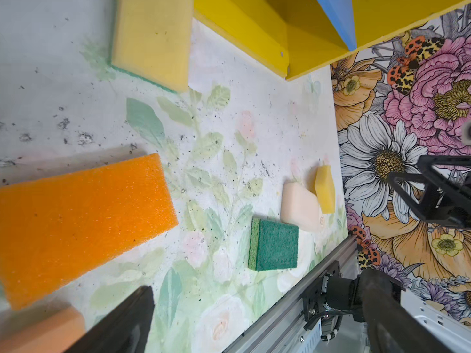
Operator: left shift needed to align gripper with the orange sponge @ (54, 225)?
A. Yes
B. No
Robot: A
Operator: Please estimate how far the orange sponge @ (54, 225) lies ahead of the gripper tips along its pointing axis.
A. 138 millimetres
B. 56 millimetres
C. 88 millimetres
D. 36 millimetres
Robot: B
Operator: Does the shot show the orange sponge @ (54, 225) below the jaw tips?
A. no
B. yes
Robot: A
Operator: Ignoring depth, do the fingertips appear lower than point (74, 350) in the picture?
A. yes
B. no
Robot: B
